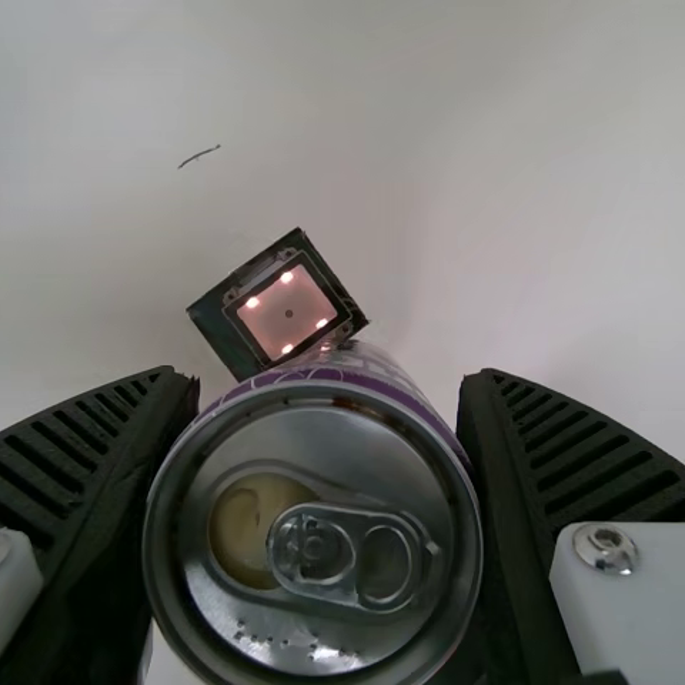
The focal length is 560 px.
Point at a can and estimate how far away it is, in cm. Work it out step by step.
Position in the image: (313, 535)
Opposite edges: (147, 513), (477, 513)
Span in pixels = 477 - 147 = 330 px
True span ≈ 5.4 cm
Distance = focal length × true span / span in pixels = 560 × 5.4 / 330 = 9.2 cm
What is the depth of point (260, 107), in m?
0.27
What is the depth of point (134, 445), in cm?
9.6
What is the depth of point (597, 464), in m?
0.09
